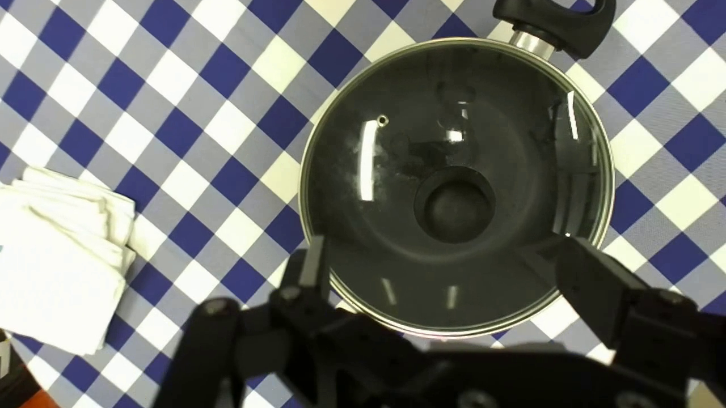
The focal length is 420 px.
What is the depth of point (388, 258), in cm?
41.4
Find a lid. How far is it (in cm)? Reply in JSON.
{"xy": [434, 203], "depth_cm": 28.6}
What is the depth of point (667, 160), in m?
0.412
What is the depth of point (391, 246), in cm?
41.6
